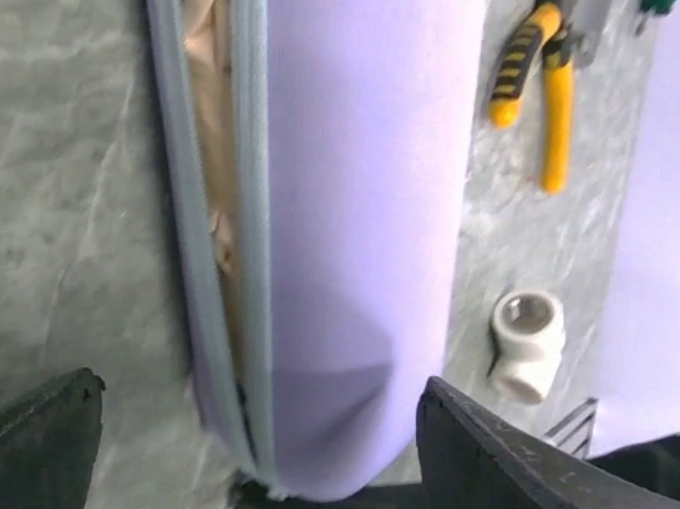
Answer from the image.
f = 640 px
(1) After flipping this image so top swaps with bottom, is the white elbow fitting on the left or right?
Solution: Right.
(2) If the white elbow fitting were pushed sideways toward the image's nearest edge, would it go right or left?
Solution: Right.
